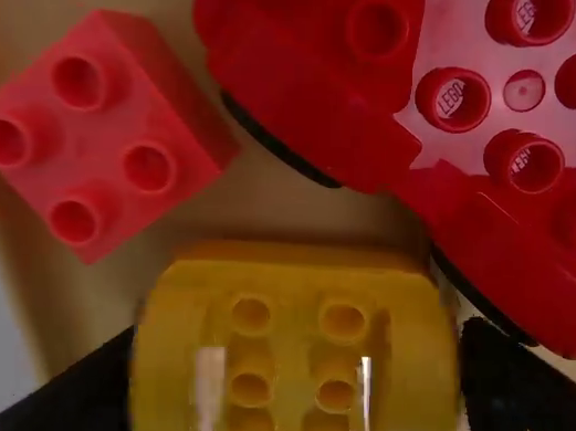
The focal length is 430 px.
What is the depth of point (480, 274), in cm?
7.4
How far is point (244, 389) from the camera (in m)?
0.08
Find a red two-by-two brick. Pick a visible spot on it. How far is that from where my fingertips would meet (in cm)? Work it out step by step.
Where the fingertips would meet: at (309, 344), depth ≈ 9.5 cm
Red two-by-two brick: at (97, 133), depth ≈ 7.1 cm
Ahead = object depth - fingertip depth = 7.1 - 9.5 = -2.4 cm
Right of the fingertips ≈ -3.5 cm
Down from the fingertips ≈ -4.4 cm
Straight-line distance = √(ahead² + right² + down²) = √((-2.4)² + (-3.5)² + (-4.4)²) = 6.1 cm
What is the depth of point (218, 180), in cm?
9.5
